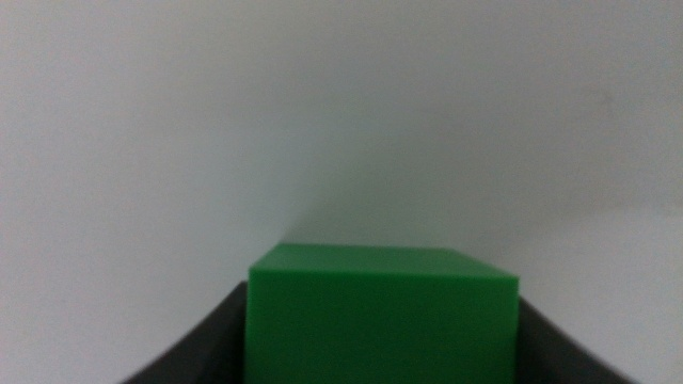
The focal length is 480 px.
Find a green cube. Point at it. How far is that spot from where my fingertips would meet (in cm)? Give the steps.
Where the fingertips would meet: pixel (368, 319), depth ≈ 11.9 cm
Green cube: pixel (368, 314), depth ≈ 9.4 cm
Forward = object depth - fingertip depth = 9.4 - 11.9 = -2.5 cm
Right of the fingertips ≈ -0.1 cm
Down from the fingertips ≈ -0.8 cm
Distance = √(forward² + right² + down²) = √((-2.5)² + (-0.1)² + (-0.8)²) = 2.6 cm
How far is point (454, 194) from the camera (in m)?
0.143
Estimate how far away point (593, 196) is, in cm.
14.4
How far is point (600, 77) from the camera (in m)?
0.144
